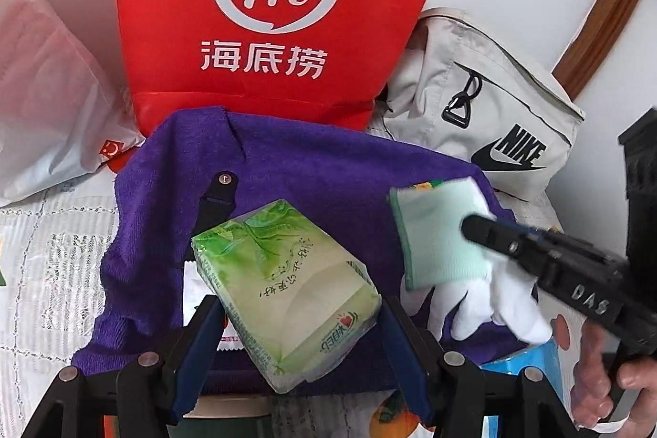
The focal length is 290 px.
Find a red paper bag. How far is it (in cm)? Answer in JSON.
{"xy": [285, 6], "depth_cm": 15.8}
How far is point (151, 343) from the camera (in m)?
0.148
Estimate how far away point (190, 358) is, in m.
0.077
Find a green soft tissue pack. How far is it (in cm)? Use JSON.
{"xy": [298, 299], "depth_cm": 10.3}
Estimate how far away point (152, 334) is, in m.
0.151
